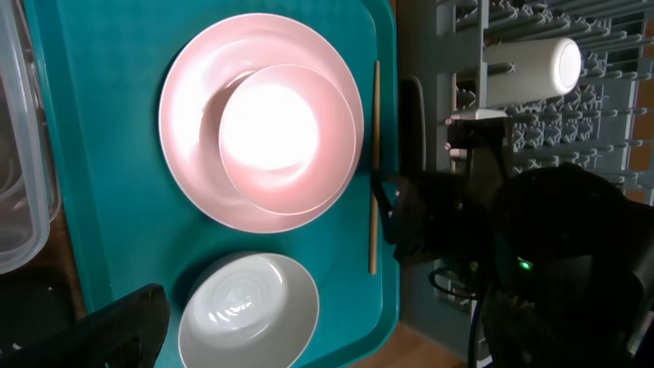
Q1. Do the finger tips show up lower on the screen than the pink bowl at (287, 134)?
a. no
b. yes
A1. b

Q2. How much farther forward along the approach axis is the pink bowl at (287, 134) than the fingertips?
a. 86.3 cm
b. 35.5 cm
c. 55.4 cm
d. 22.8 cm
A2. d

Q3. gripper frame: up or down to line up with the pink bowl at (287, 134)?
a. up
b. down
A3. b

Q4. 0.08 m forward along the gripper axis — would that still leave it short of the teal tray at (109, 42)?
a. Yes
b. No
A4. a

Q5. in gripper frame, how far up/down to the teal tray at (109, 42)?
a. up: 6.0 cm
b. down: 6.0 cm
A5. a

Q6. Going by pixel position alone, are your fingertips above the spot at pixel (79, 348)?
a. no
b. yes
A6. b

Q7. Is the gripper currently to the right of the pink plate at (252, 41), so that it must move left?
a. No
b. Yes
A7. b

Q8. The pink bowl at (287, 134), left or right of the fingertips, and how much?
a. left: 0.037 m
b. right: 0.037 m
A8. a

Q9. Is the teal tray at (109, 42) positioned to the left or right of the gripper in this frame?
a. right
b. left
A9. b

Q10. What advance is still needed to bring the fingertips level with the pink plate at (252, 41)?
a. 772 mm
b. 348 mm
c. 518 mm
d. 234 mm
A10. d

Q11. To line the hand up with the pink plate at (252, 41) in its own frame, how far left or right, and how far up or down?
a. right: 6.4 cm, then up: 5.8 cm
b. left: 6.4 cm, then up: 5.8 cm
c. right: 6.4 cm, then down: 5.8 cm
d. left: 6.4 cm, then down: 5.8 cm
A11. b

